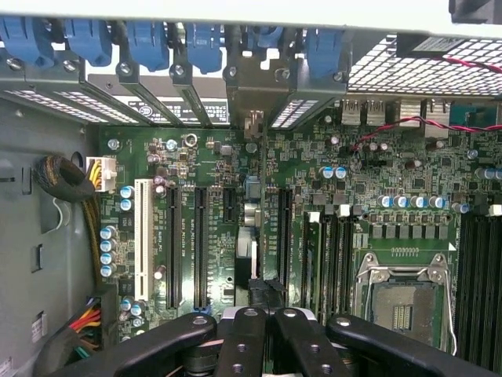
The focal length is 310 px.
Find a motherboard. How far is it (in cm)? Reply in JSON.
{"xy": [330, 214], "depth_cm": 21.6}
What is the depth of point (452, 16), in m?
0.08
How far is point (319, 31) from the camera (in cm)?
10.3
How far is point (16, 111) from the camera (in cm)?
14.8
